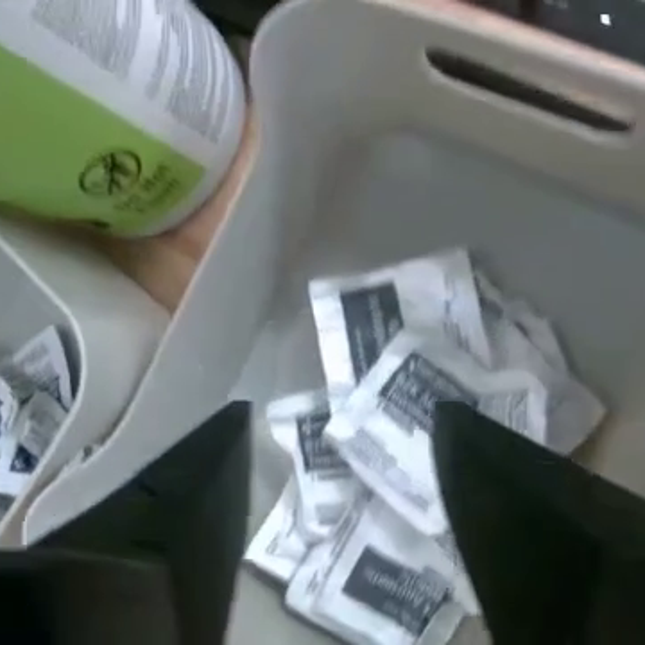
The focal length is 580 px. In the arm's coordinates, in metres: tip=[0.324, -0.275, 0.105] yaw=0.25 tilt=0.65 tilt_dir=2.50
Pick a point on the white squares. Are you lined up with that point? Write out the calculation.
White squares: at (418, 421)
Where the gripper would land if lowered straight down: (458, 409)
Gap right in the picture ≈ -0.009 m
Gap up in the picture ≈ -0.004 m
Picture right, in the arm's axes = (cos(yaw), sin(yaw)) = (cos(0.25), sin(0.25)) = (0.969, 0.247)
Picture up, in the arm's axes = (-sin(yaw), cos(yaw)) = (-0.247, 0.969)
Move = gap right · picture right + gap up · picture up = -0.009 · (0.969, 0.247) + (-0.004) · (-0.247, 0.969) = (-0.008, -0.006) m
New position = tip + move = (0.324, -0.275) + (-0.008, -0.006) = (0.316, -0.281) m
Length of the move = √((-0.008)² + (-0.006)²) = 0.010 m
Lined up (within 0.02 m)? 0.010 < 0.02, so yes
